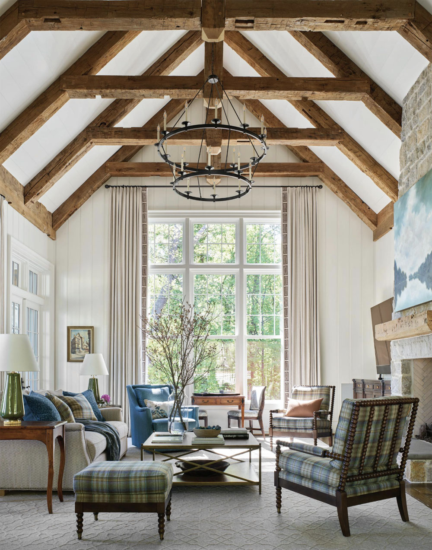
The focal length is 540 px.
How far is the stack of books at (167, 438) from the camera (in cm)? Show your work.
Opposite edges: (153, 437), (183, 437)
Physical size ≈ 27.0 cm
Apparent size = 183 − 153 = 30 px
Depth = focal length × physical size / apparent size = 540 × 27.0 / 30 = 486.0 cm
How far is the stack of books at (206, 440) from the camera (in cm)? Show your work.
Opposite edges: (191, 440), (224, 439)
Physical size ≈ 28.4 cm
Apparent size = √((224 − 191)² + (440 − 439)²) = 33 px
Depth = focal length × physical size / apparent size = 540 × 28.4 / 33 = 464.7 cm
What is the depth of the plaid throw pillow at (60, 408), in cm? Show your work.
Opposite edges: (48, 392), (69, 422)
Physical size ≈ 34.6 cm
Apparent size = √((69 − 48)² + (422 − 392)²) = 37 px
Depth = focal length × physical size / apparent size = 540 × 34.6 / 37 = 505.0 cm
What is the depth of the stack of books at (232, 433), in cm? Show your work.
Opposite edges: (220, 433), (248, 433)
Physical size ≈ 27.0 cm
Apparent size = 248 − 220 = 28 px
Depth = focal length × physical size / apparent size = 540 × 27.0 / 28 = 520.7 cm
